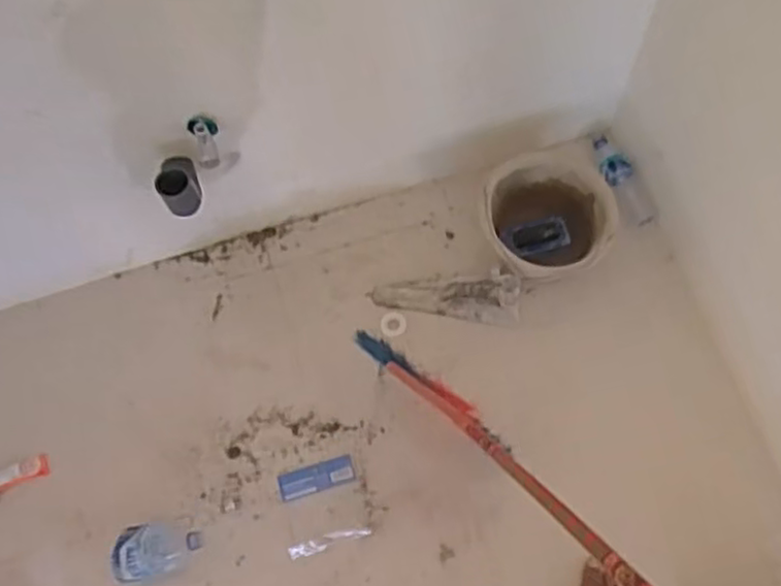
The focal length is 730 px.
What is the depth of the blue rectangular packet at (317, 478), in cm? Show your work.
Opposite edges: (278, 490), (354, 466)
Physical span ~ 15.3 cm
Span in pixels = sqrt((354 - 278)**2 + (490 - 466)**2) = 80 px
Distance from the camera = focal length * physical span / span in pixels = 730 * 15.3 / 80 = 139.6 cm
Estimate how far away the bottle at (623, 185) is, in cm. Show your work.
Opposite edges: (597, 135), (648, 222)
Physical span ~ 22.0 cm
Span in pixels = sqrt((648 - 597)**2 + (222 - 135)**2) = 101 px
Distance from the camera = focal length * physical span / span in pixels = 730 * 22.0 / 101 = 159.0 cm
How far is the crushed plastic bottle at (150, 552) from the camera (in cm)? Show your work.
Opposite edges: (109, 561), (202, 538)
Physical span ~ 17.2 cm
Span in pixels = sqrt((202 - 109)**2 + (561 - 538)**2) = 96 px
Distance from the camera = focal length * physical span / span in pixels = 730 * 17.2 / 96 = 130.8 cm
